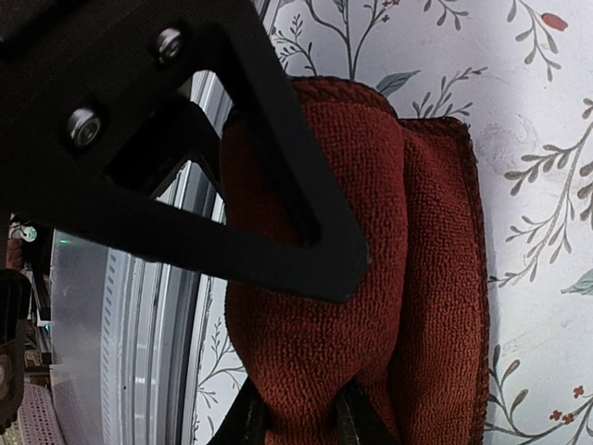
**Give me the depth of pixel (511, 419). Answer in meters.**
Pixel (511, 419) sits about 0.073 m away.

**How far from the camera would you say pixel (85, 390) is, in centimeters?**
Looks like 31.8 cm.

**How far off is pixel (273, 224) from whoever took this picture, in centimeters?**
7.5 cm or so.

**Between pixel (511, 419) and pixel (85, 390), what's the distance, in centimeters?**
Estimated: 46.4 cm.

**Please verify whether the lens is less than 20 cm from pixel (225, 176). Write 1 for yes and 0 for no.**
1

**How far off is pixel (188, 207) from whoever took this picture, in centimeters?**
The depth is 20.2 cm.

